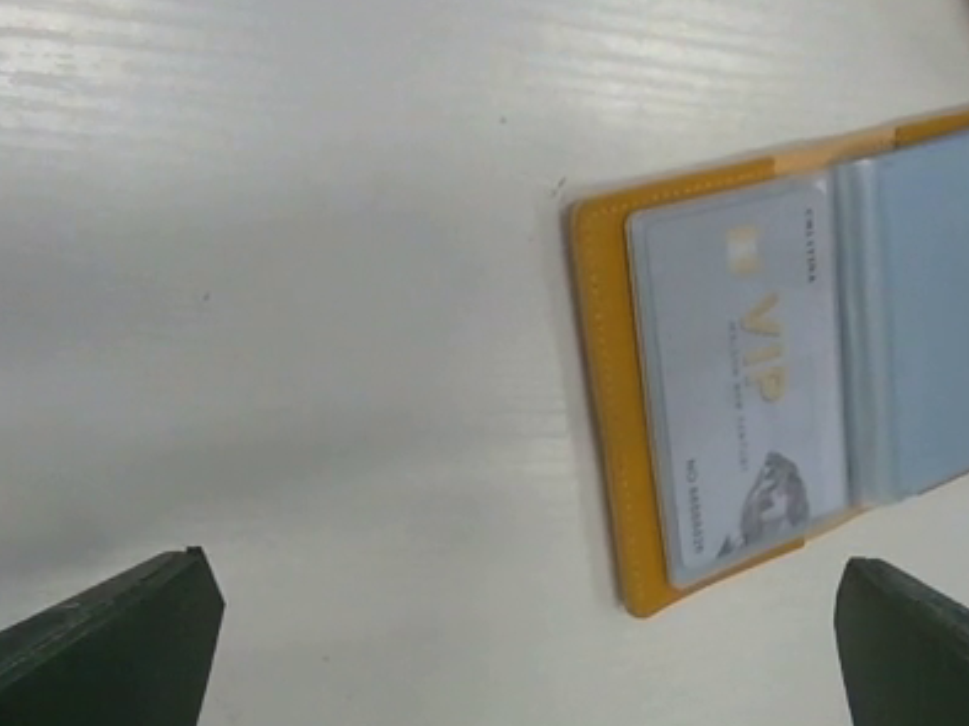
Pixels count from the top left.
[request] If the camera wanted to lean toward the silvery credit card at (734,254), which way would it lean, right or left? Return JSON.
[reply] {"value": "right"}
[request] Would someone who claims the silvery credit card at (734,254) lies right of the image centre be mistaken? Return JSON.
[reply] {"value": "no"}
